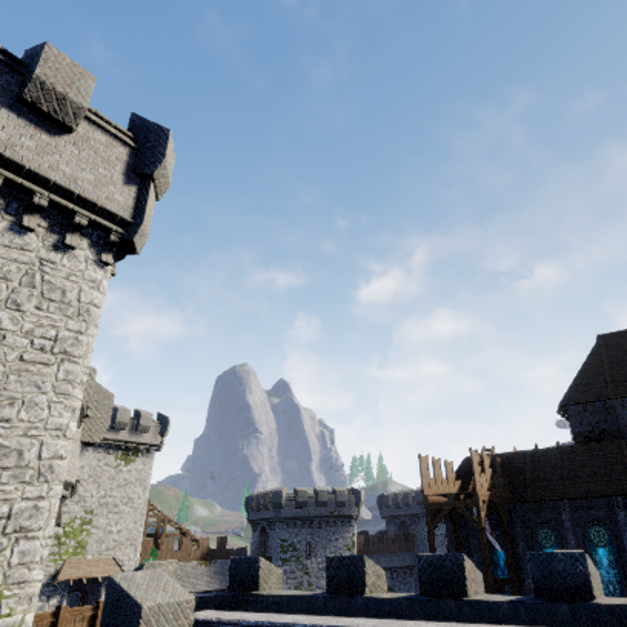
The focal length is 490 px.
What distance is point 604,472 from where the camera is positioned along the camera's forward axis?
1156 inches

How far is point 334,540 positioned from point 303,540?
3.87 m

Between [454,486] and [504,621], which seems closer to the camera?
[504,621]

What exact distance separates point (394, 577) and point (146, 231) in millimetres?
63414

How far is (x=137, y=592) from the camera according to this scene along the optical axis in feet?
35.8

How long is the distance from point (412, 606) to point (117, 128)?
15.3 meters

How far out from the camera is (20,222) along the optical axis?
1185 centimetres

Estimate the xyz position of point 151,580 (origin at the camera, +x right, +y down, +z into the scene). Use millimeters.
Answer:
(-3409, 5691, 11614)

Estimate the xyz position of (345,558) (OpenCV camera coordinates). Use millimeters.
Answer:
(1039, 7097, 15113)

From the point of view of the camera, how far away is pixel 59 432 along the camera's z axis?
11690 millimetres

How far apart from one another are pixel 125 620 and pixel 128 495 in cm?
4135

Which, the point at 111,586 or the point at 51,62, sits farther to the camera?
the point at 51,62

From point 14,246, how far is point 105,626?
8.21 m

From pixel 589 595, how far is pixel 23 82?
1780cm

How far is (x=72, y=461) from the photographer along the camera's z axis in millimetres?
17876

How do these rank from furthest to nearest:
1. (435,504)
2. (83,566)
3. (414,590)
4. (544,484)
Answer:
1. (414,590)
2. (83,566)
3. (544,484)
4. (435,504)

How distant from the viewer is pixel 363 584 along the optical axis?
47.7ft

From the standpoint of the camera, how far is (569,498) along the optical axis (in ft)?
96.5

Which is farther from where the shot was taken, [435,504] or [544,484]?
[544,484]

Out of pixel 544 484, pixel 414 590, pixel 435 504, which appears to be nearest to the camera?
pixel 435 504

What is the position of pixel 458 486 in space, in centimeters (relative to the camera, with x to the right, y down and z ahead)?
(978, 1124, 3282)

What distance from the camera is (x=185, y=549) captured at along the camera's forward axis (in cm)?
5374

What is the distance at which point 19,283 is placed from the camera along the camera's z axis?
1162 cm
